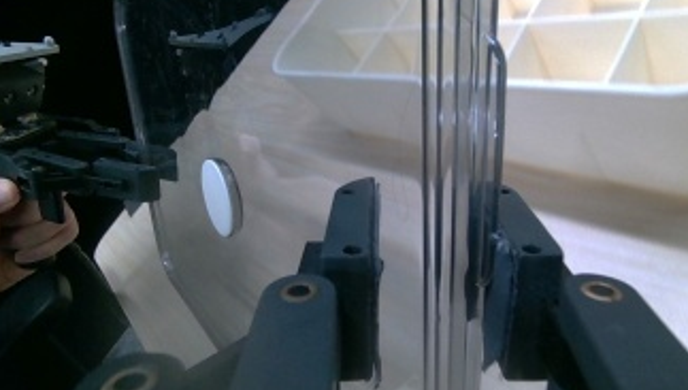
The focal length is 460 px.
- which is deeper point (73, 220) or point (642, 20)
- point (73, 220)
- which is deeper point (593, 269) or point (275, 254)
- point (275, 254)
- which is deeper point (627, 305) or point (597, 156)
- point (597, 156)
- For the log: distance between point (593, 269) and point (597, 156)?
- 5.1cm
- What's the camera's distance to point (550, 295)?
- 7.4cm
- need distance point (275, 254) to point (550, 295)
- 17.3cm
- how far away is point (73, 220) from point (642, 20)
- 40.1cm
